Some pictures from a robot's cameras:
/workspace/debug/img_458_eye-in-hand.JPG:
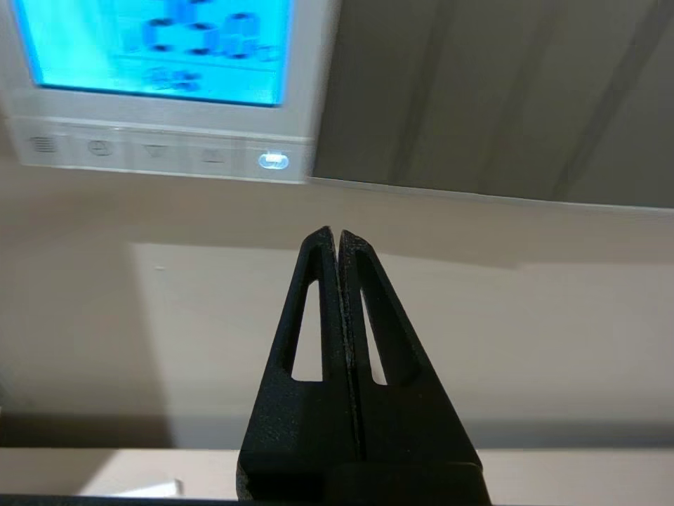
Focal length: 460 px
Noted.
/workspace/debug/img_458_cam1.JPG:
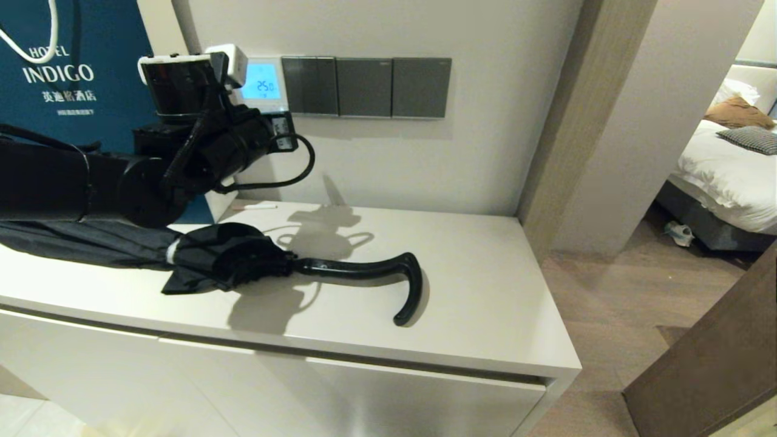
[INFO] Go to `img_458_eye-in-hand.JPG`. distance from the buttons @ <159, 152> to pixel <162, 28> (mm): 34
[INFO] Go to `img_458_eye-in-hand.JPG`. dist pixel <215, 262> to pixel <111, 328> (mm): 68
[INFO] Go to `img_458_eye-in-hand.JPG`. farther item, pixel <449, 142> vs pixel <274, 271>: pixel <274, 271>
